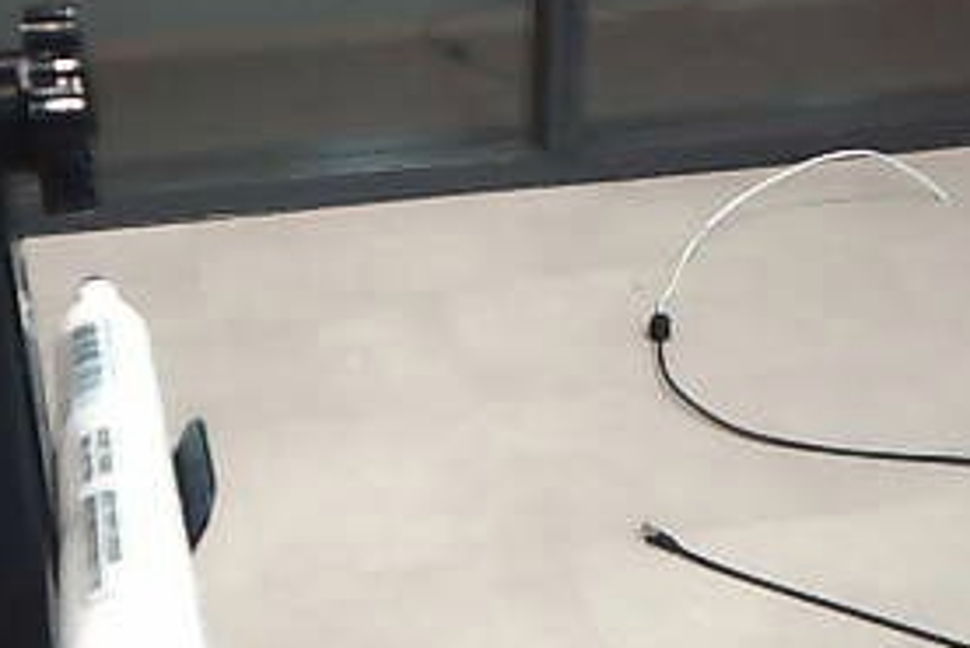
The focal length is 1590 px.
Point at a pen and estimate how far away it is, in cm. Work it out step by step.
Location: (117, 555)
Endpoints: (62, 587), (198, 585)
Span in the image = √((198 - 62)² + (587 - 585)²) = 136 px
Physical span ≈ 1.5 cm
Depth = focal length · physical span / span in the image = 1590 · 1.5 / 136 = 17.5 cm
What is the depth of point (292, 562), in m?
1.597
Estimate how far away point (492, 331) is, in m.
2.006
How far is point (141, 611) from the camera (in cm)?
16.3
